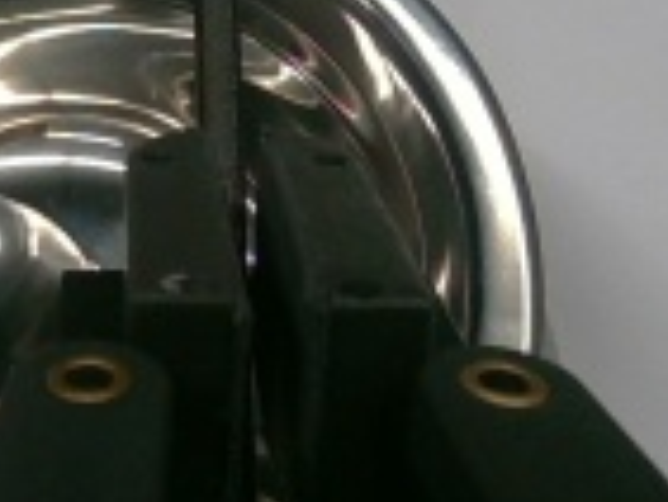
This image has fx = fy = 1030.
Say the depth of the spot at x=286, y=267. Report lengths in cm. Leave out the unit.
8.4
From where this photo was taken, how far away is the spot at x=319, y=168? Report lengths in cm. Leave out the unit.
9.6
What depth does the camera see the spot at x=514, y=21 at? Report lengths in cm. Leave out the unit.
21.0
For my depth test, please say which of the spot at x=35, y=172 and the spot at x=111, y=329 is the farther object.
spot at x=35, y=172
